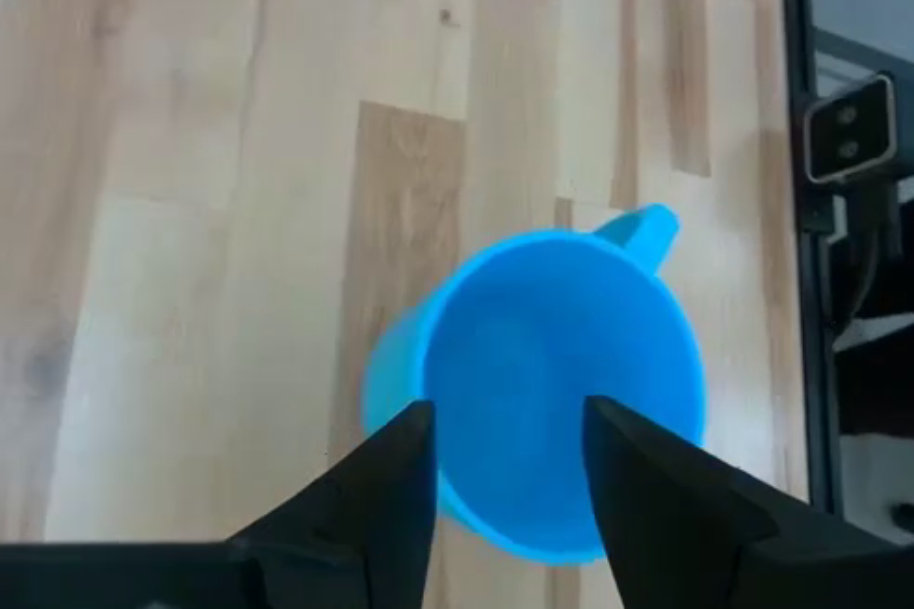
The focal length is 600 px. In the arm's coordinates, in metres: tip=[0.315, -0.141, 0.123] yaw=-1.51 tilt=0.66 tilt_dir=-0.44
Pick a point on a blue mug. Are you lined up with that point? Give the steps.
Blue mug: pixel (548, 398)
Going straight down, the gripper lands at: (363, 441)
Error right in the picture ≈ 0.056 m
Error up in the picture ≈ 0.014 m
Picture right, in the arm's axes = (cos(yaw), sin(yaw)) = (cos(-1.51), sin(-1.51)) = (0.061, -0.998)
Picture up, in the arm's axes = (-sin(yaw), cos(yaw)) = (0.998, 0.061)
Move = error right * picture right + error up * picture up = 0.056 * (0.061, -0.998) + 0.014 * (0.998, 0.061) = (0.017, -0.055) m
Goal = tip + move = (0.315, -0.141) + (0.017, -0.055) = (0.332, -0.196) m
Distance to move = sqrt(0.017^2 + (-0.055)^2) = 0.058 m
Lined up (within 0.02 m)? 0.058 >= 0.02, so no
